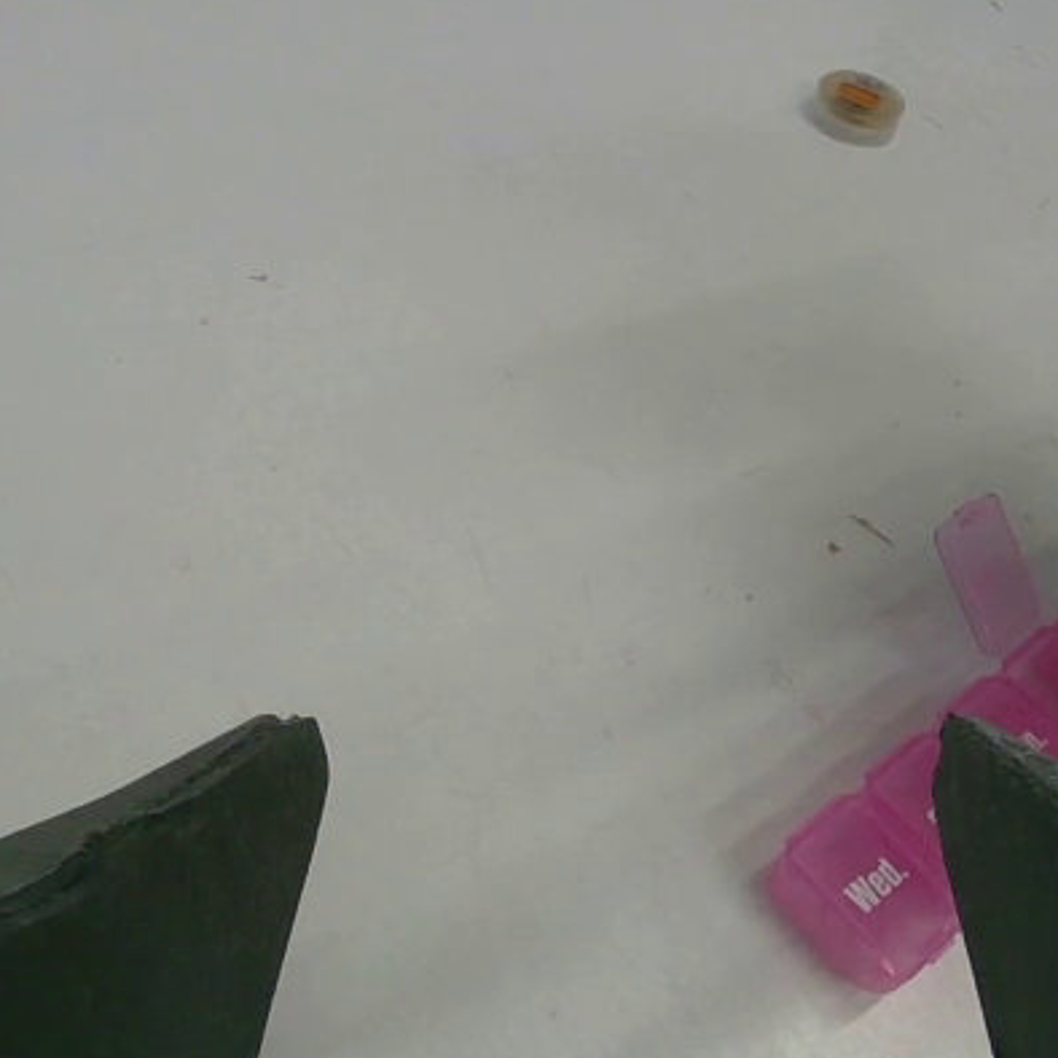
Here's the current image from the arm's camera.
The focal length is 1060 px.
Side to side, the width of the small bottle cap seen at (855, 108) is about thirty-seven millimetres.
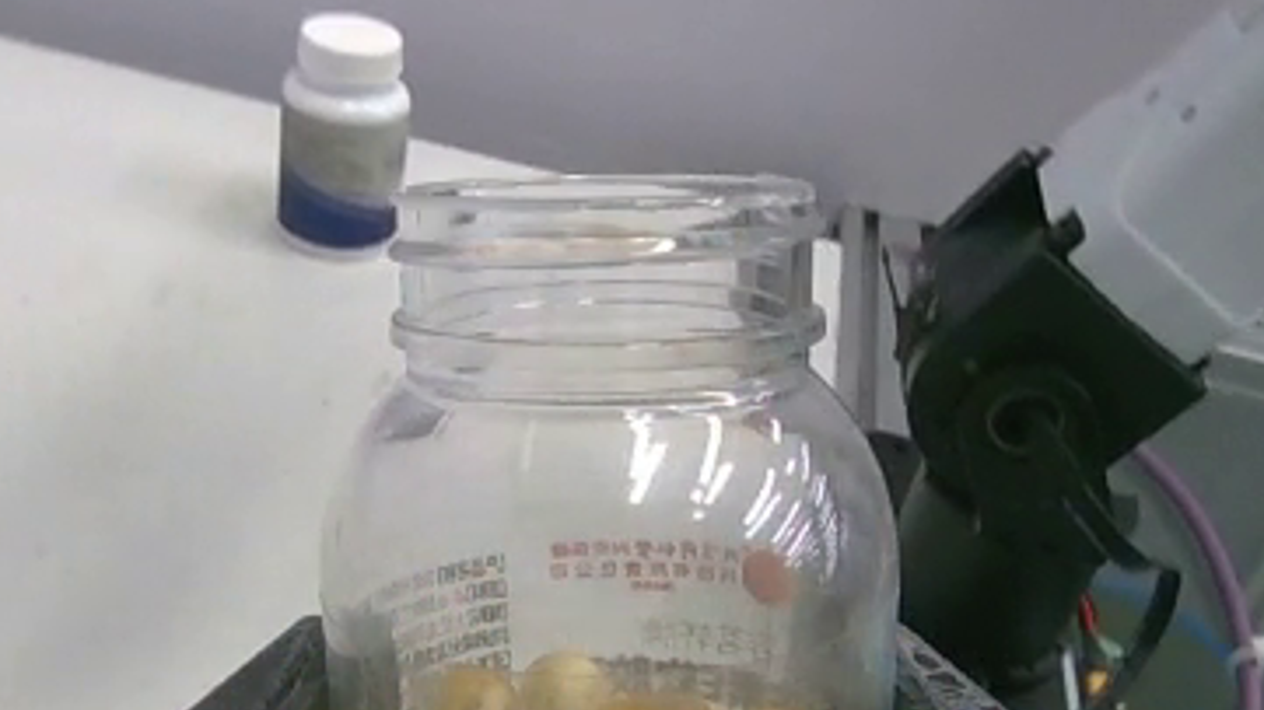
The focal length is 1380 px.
Side to side, the width of the small white-capped bottle seen at (348, 106) is about forty-eight millimetres.
